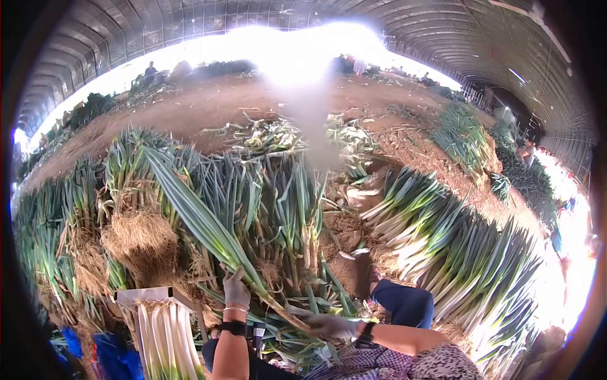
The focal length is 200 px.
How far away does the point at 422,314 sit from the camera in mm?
415

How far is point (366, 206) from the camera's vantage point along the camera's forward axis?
4.270 feet

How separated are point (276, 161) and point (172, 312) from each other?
48.22 inches

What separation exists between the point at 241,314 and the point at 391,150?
212.9 centimetres

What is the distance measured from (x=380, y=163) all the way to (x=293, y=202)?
3.383ft

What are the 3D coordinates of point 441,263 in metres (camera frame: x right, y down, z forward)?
(0.857, 0.455, 0.979)

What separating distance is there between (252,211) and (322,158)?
0.773 meters

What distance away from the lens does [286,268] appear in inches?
34.76

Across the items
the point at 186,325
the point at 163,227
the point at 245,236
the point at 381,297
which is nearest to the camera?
the point at 186,325

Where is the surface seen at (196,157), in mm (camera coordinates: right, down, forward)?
(-815, -255, 1229)

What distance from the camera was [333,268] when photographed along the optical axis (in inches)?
37.67

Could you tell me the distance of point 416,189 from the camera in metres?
1.364

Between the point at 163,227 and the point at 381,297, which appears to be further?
the point at 381,297

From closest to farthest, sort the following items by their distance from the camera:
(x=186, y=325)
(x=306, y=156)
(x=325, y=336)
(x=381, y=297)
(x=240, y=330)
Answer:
(x=240, y=330) < (x=325, y=336) < (x=186, y=325) < (x=381, y=297) < (x=306, y=156)

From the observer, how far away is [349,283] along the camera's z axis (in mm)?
896

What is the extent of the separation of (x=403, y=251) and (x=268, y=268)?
727mm

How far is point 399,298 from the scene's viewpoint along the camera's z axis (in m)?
0.564

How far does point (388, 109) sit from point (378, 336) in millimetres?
4067

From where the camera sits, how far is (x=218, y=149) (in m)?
1.606

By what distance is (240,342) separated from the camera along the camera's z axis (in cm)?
30.9

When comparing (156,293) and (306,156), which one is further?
(306,156)

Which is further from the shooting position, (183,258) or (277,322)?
(183,258)

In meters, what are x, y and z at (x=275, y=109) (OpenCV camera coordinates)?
(-0.458, -1.161, 2.548)
